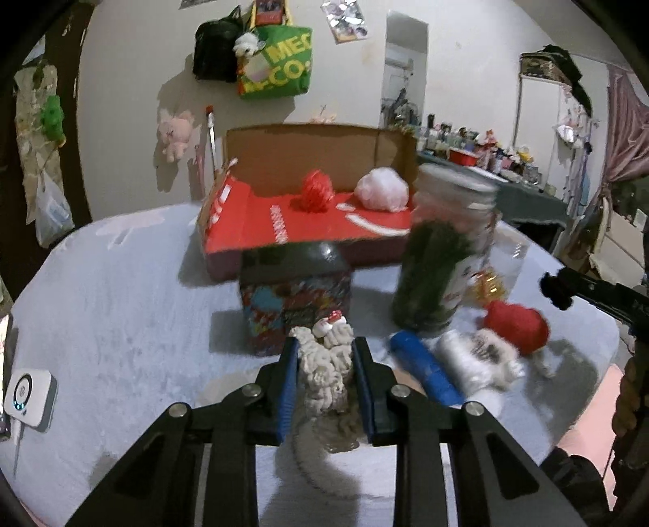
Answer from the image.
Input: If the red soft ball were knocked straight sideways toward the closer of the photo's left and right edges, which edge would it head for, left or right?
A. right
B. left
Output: A. right
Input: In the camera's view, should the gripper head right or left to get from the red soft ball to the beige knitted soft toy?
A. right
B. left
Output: B. left
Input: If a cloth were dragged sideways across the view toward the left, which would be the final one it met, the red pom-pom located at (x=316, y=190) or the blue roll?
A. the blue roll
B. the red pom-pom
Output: B. the red pom-pom
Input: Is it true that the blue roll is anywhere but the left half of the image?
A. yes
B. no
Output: A. yes
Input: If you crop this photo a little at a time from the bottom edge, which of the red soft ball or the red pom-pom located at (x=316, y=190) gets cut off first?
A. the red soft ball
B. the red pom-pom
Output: A. the red soft ball
